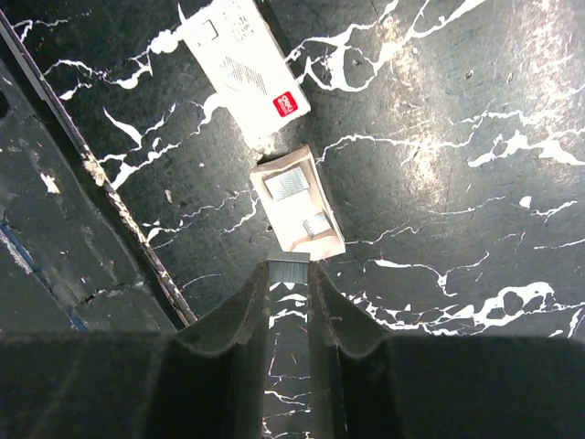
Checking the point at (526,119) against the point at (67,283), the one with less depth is the point at (526,119).
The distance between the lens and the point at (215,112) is 0.169 metres.
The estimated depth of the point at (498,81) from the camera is 0.154 metres.
